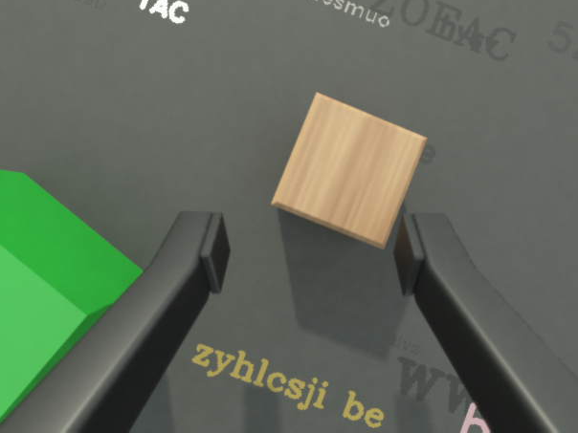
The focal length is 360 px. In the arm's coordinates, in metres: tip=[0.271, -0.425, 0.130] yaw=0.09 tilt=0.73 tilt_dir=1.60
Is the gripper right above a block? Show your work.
Block: pixel (349, 171)
Going straight down, the gripper lands at: (304, 224)
Offset right in the picture ≈ 0.013 m
Offset up in the picture ≈ 0.019 m
Picture right, in the arm's axes = (cos(yaw), sin(yaw)) = (cos(0.09), sin(0.09)) = (0.996, 0.090)
Picture up, in the arm's axes = (-sin(yaw), cos(yaw)) = (-0.090, 0.996)
Move = offset right × picture right + offset up × picture up = 0.013 × (0.996, 0.090) + 0.019 × (-0.090, 0.996) = (0.011, 0.020) m
New position = tip + move = (0.271, -0.425) + (0.011, 0.020) = (0.282, -0.405) m
Length of the move = √(0.011² + 0.020²) = 0.023 m
Lined up (within 0.02 m)? 0.023 ≥ 0.02, so no
